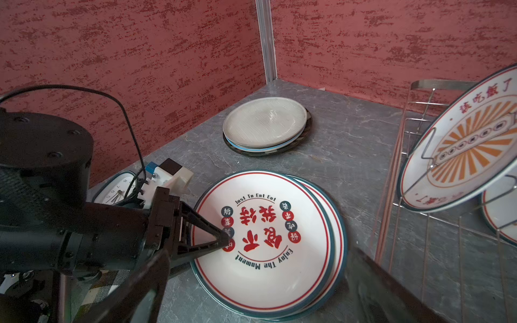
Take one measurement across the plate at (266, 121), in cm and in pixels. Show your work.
Physical span ≈ 20.1 cm
Edges: (223, 126), (306, 118)
Span in the image = √((306 - 223)² + (126 - 118)²) = 83 px
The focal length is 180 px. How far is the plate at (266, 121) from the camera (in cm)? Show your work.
Distance = focal length × physical span / span in the image = 180 × 20.1 / 83 = 43.6 cm
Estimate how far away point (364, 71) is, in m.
0.489
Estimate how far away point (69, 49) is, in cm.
38.0
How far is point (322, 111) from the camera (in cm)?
49.9
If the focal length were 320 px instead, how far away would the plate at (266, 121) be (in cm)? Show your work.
Distance = focal length × physical span / span in the image = 320 × 20.1 / 83 = 77.5 cm
